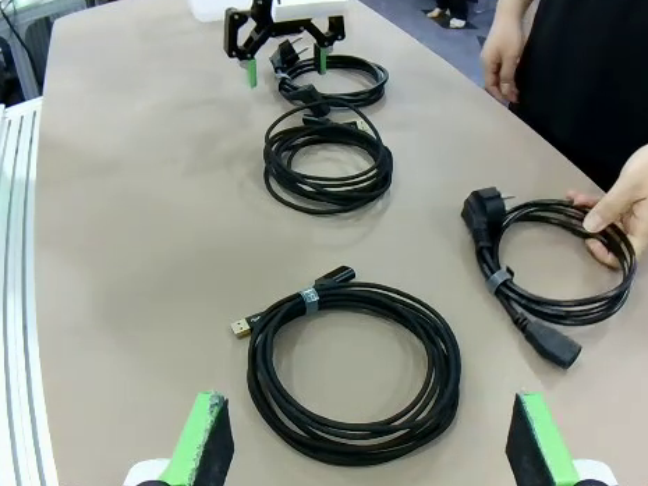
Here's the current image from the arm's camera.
### From the camera, how far is point <389, 443> in centimeters? Just the number.
30.7

### How far off is point <303, 311> from whoever took this picture in centimeters? Just the number.
38.7

### Quick one: how much further out is point <488, 22> than point <363, 216> in centimeters? Just the number.
283.7

### Give me the range from the camera to point <52, 198>. (in centimeters) Just the number.
49.9

### With point <73, 403> as zero, what's the depth of point <304, 38> in centimeters? Just the number.
44.7

### Estimate how far point <363, 216> lies from point <73, 403> in the physical scene. (in centimeters) Just the number.
30.4

